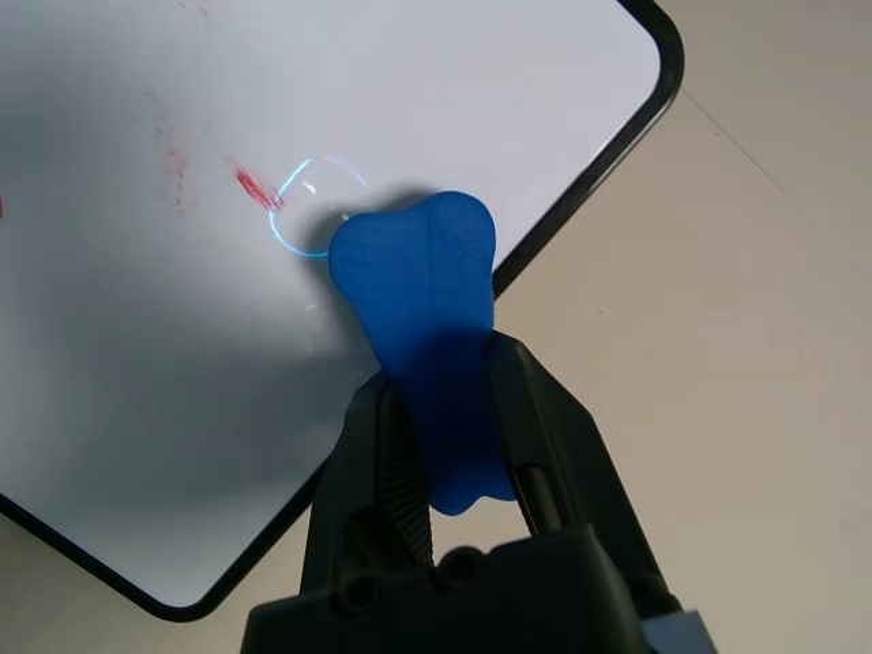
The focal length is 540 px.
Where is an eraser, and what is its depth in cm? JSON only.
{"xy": [424, 292], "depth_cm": 12.3}
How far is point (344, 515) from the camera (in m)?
0.09
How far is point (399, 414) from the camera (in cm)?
12.2
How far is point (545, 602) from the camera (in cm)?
5.9
